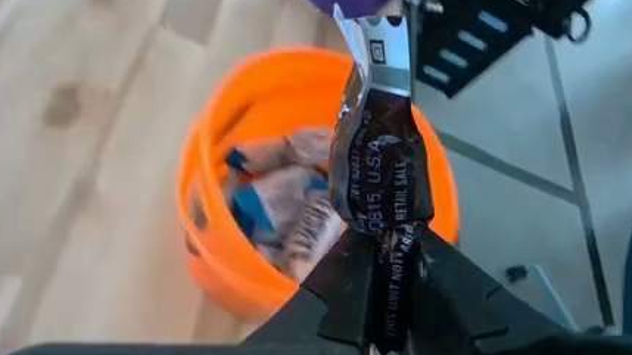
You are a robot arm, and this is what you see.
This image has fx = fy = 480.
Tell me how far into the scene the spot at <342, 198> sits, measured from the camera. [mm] roughly 93 millimetres
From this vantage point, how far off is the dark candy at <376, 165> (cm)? roughly 9.0 centimetres
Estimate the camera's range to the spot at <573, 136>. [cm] roughly 237.7 centimetres
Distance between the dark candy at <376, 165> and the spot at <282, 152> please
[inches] roughly 8.9 inches
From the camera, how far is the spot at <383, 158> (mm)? roughly 90 millimetres
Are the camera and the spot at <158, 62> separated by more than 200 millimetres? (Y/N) Y
